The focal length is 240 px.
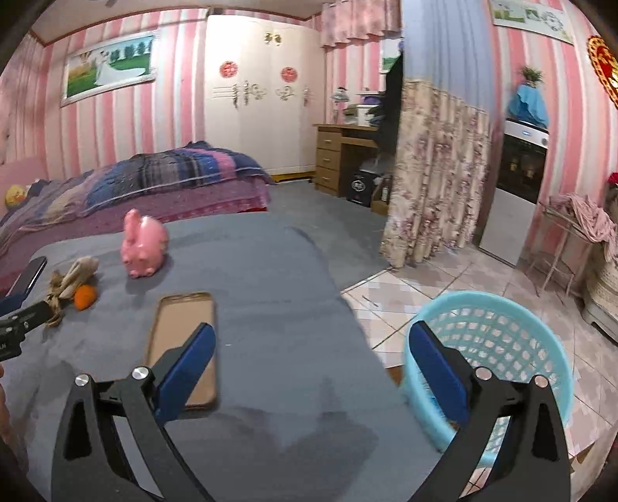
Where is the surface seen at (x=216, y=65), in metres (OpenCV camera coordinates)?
(-0.985, -1.961, 1.840)

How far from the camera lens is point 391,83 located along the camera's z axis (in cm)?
127.9

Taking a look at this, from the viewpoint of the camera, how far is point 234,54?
73.88 inches

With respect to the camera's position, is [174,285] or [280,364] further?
[174,285]

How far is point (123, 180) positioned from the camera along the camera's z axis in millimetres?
924

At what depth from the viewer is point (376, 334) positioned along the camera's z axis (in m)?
0.86

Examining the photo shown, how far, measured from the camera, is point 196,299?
26.6 centimetres

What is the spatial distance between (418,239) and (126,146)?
3169 mm

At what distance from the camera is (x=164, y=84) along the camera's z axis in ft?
6.59

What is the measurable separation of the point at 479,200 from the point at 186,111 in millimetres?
3203

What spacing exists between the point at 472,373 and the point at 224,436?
0.575ft

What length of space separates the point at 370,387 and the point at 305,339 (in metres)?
0.08

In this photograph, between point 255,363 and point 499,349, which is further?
point 499,349

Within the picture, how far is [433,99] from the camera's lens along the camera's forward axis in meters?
0.79

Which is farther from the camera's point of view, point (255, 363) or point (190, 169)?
point (190, 169)

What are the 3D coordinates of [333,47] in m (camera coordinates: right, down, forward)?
(0.318, -2.655, 2.278)

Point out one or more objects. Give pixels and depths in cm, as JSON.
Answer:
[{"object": "blue basket", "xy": [505, 329], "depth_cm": 25.9}]

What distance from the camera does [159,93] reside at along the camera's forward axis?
6.674 ft
